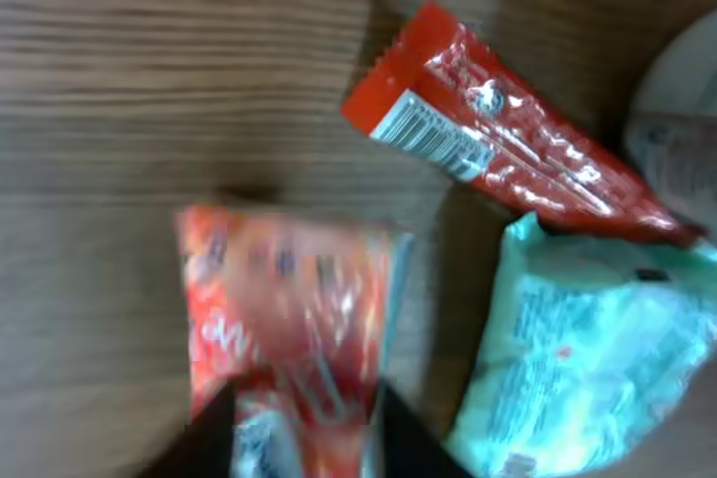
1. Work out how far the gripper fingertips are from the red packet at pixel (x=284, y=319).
Something like 0.021 metres.
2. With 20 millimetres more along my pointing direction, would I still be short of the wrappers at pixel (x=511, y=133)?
yep
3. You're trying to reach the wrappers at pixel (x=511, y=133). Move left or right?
I'd say right.
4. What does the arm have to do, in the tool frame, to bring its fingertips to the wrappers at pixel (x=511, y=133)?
You'd move 0.056 metres right, 0.048 metres up and 0.048 metres forward.
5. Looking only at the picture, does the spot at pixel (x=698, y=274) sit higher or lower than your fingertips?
In the picture, the spot at pixel (x=698, y=274) appears higher than the fingertips.
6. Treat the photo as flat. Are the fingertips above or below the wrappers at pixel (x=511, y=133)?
The fingertips appear below the wrappers at pixel (x=511, y=133) in the photo.
